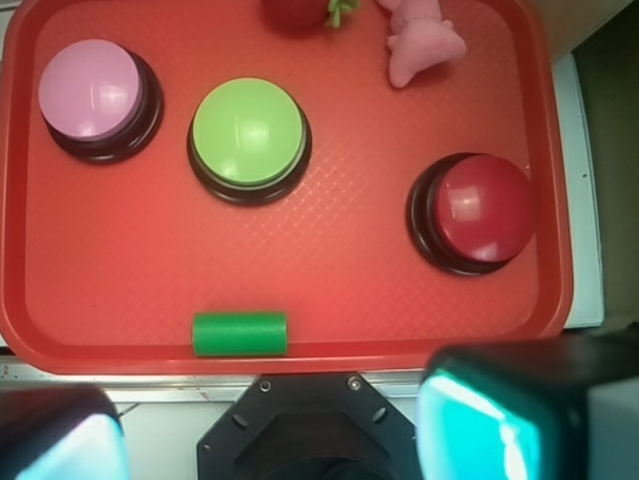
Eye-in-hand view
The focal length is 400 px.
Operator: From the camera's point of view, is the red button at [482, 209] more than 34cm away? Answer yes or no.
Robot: no
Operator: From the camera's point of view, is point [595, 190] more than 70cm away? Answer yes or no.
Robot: no
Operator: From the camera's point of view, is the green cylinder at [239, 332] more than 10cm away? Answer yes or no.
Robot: yes
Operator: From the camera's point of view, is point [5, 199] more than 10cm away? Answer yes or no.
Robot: yes
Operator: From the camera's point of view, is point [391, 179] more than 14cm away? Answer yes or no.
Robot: yes
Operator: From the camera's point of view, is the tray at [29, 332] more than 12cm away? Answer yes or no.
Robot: yes
